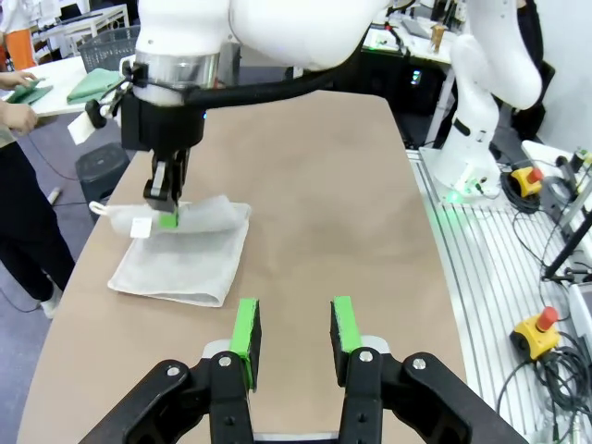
The image puts the surface at (462,314) at a depth of 60cm.
The straight-line distance between the surface at (375,144) and the surface at (470,229) is 32cm.
The image puts the surface at (501,231) at a depth of 76cm.
The distance between the lens and the surface at (309,379) is 38cm.
The Euclidean distance from the surface at (309,379) to the surface at (462,314) measures 39cm.
